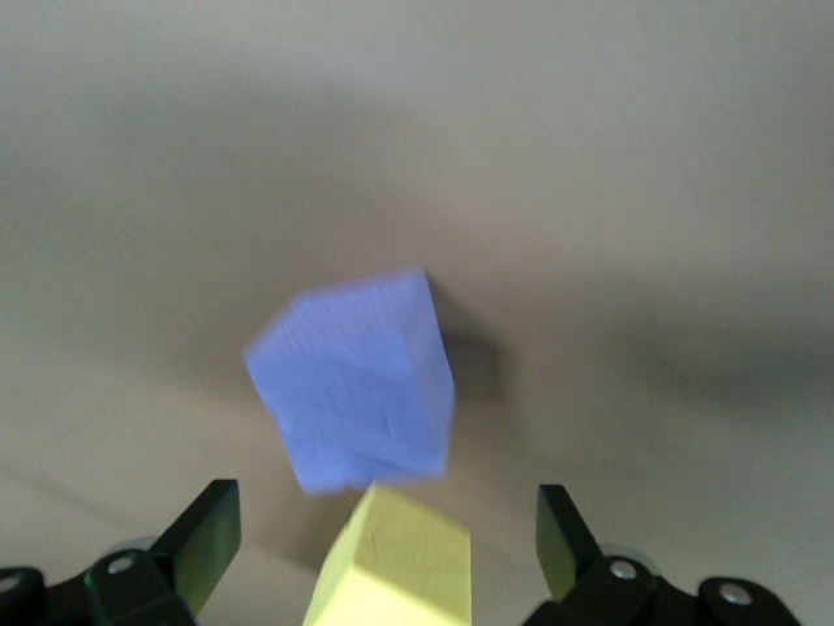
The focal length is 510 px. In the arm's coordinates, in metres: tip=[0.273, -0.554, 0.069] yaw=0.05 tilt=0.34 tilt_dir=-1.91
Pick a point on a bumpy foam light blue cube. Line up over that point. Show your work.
Bumpy foam light blue cube: at (352, 374)
Going straight down, the gripper lands at: (399, 468)
Offset right in the image ≈ -0.014 m
Offset up in the image ≈ 0.038 m
Image right, in the arm's axes = (cos(yaw), sin(yaw)) = (cos(0.05), sin(0.05)) = (0.999, 0.050)
Image up, in the arm's axes = (-sin(yaw), cos(yaw)) = (-0.050, 0.999)
Move = offset right × image right + offset up × image up = -0.014 × (0.999, 0.050) + 0.038 × (-0.050, 0.999) = (-0.016, 0.037) m
Goal = tip + move = (0.273, -0.554) + (-0.016, 0.037) = (0.257, -0.517) m
Length of the move = √((-0.016)² + 0.037²) = 0.040 m
Lined up before the move (within 0.02 m)? 0.040 ≥ 0.02, so no
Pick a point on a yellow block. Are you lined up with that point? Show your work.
Yellow block: at (398, 566)
Going straight down, the gripper lands at: (399, 468)
Offset right in the image ≈ -0.005 m
Offset up in the image ≈ -0.068 m
Image right, in the arm's axes = (cos(yaw), sin(yaw)) = (cos(0.05), sin(0.05)) = (0.999, 0.050)
Image up, in the arm's axes = (-sin(yaw), cos(yaw)) = (-0.050, 0.999)
Move = offset right × image right + offset up × image up = -0.005 × (0.999, 0.050) + (-0.068) × (-0.050, 0.999) = (-0.002, -0.068) m
Goal = tip + move = (0.273, -0.554) + (-0.002, -0.068) = (0.271, -0.622) m
Length of the move = √((-0.002)² + (-0.068)²) = 0.068 m
Lined up (within 0.02 m)? 0.068 ≥ 0.02, so no
